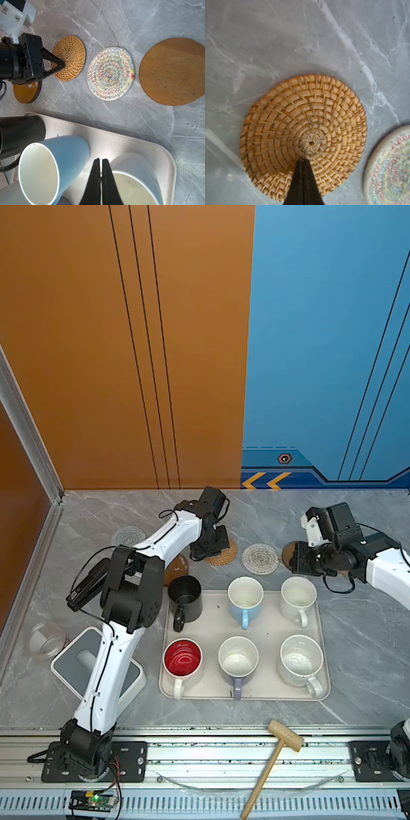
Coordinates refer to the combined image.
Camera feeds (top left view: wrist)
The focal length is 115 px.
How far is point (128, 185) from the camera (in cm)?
21.3
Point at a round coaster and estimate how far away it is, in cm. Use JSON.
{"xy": [176, 71], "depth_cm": 19.2}
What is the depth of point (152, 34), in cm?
22.2
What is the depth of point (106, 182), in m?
0.07
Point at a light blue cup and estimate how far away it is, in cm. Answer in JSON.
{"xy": [70, 147], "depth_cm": 19.6}
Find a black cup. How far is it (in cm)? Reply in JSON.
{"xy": [23, 129], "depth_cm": 25.4}
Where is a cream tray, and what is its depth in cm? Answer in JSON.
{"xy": [111, 142], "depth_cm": 23.3}
